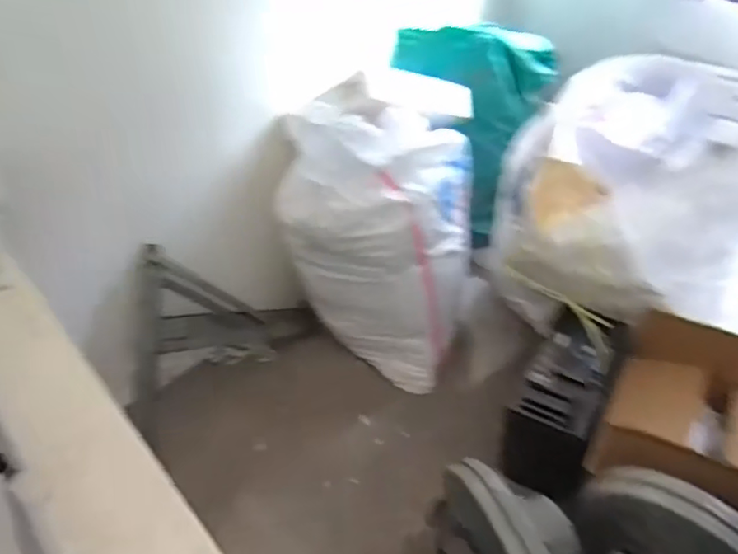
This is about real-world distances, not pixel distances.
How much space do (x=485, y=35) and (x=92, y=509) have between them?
1.387 metres

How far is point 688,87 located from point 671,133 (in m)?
0.117

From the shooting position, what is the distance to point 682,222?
139.4cm

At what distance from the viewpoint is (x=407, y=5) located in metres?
1.877

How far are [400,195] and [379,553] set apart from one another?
917 millimetres

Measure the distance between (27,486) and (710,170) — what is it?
4.593ft

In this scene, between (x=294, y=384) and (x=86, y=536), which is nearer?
(x=86, y=536)

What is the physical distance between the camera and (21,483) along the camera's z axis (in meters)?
0.653

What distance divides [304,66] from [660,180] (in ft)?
3.710

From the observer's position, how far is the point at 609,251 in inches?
46.49

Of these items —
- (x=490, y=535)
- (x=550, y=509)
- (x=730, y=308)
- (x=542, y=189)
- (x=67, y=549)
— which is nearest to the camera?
(x=67, y=549)

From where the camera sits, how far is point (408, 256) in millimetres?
1391

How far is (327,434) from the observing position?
5.432 ft

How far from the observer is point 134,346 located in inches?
58.59

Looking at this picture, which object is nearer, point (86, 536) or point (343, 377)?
point (86, 536)

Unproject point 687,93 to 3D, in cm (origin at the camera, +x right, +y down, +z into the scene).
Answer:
(78.7, -45.0, 148.8)

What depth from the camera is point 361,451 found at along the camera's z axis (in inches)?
64.12

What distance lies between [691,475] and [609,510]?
0.159 metres

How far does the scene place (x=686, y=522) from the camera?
37.14 inches

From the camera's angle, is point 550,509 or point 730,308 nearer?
point 550,509

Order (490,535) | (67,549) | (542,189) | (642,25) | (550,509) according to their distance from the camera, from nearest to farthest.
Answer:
(67,549), (490,535), (550,509), (542,189), (642,25)

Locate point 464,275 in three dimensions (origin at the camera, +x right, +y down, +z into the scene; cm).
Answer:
(26.8, -0.1, 165.3)

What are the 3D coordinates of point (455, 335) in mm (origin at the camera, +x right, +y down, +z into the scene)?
(244, 169, 1668)
